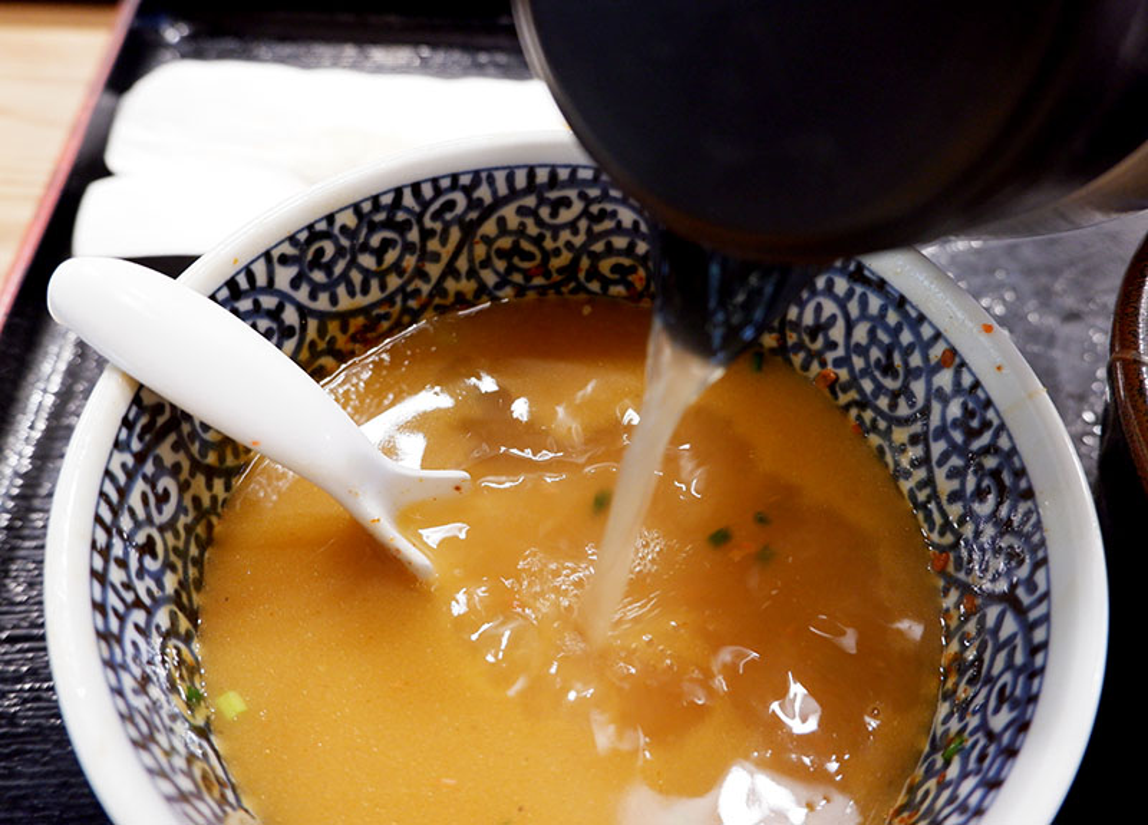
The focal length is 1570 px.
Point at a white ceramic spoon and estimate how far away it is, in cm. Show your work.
Position in the image: (240, 388)
Edges: (62, 264), (432, 566)
Size in pixels = √((432 − 62)² + (566 − 264)²) = 478 px
Physical size ≈ 7.5 cm
Distance from the camera = focal length × physical size ÷ size in pixels = 1570 × 7.5 ÷ 478 = 24.6 cm
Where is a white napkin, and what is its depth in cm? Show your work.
Position in the image: (266, 142)
Edges: (85, 194), (537, 82)
Size in pixels = √((537 − 85)² + (194 − 82)²) = 466 px
Physical size ≈ 10.0 cm
Distance from the camera = focal length × physical size ÷ size in pixels = 1570 × 10.0 ÷ 466 = 33.7 cm
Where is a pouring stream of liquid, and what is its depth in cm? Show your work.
Position in the image: (675, 380)
Edges: (583, 630), (729, 257)
Size in pixels = √((729 − 583)² + (630 − 257)²) = 401 px
Physical size ≈ 5.7 cm
Distance from the camera = focal length × physical size ÷ size in pixels = 1570 × 5.7 ÷ 401 = 22.3 cm
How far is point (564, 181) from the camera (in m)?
0.28
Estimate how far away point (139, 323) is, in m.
0.24
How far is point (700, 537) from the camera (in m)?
0.27
